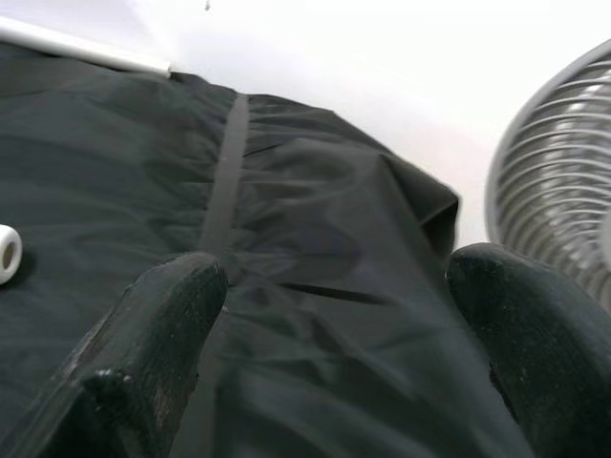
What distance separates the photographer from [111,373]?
0.055 metres

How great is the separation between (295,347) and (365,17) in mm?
557

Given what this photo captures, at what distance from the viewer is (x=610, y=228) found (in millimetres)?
250

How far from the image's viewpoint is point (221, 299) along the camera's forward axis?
0.328 ft

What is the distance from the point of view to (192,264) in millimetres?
85

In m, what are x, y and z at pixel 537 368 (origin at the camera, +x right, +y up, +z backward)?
(0.041, -0.026, -0.068)

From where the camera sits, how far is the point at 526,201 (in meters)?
0.296

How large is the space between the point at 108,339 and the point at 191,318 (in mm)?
19

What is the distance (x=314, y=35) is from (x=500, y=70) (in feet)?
1.009

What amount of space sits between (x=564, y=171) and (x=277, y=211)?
0.200 meters

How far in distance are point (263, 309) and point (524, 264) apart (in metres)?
0.107

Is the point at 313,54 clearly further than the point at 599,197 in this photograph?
Yes

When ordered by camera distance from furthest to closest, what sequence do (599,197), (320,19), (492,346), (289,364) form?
(320,19), (599,197), (289,364), (492,346)

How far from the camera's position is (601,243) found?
258 millimetres

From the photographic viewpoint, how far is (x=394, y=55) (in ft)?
1.959

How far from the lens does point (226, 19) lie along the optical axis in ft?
1.816

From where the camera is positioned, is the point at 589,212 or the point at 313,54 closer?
the point at 589,212

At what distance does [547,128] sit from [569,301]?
25.0 centimetres

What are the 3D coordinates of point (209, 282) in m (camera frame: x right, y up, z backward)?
(-0.022, -0.013, -0.088)

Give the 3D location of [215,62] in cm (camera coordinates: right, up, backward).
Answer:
(-13.5, 24.1, -57.6)

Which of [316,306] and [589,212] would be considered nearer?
[316,306]

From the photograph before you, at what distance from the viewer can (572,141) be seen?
0.840 ft

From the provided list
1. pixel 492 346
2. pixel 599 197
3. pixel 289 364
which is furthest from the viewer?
pixel 599 197
